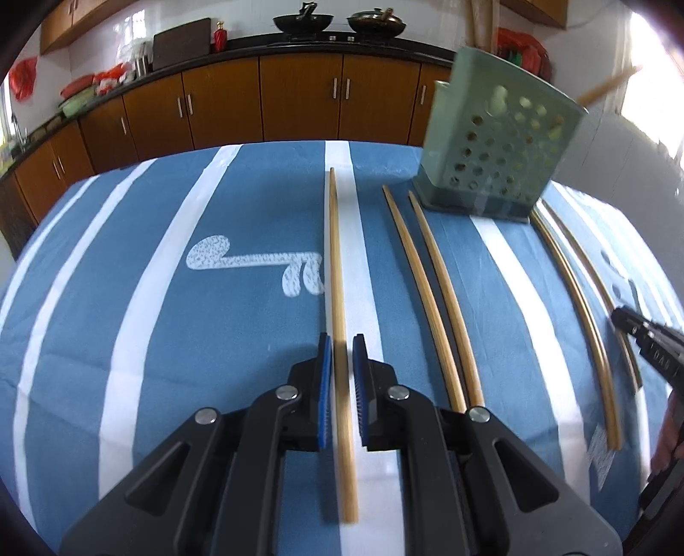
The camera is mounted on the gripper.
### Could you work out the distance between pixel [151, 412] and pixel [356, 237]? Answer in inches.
6.7 in

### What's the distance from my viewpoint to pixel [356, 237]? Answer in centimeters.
18.3 cm

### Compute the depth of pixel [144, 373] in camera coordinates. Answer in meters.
0.107 m

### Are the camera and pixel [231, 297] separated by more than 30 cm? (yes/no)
no

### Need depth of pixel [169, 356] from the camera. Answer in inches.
4.6 in

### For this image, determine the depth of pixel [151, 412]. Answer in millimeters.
95 mm

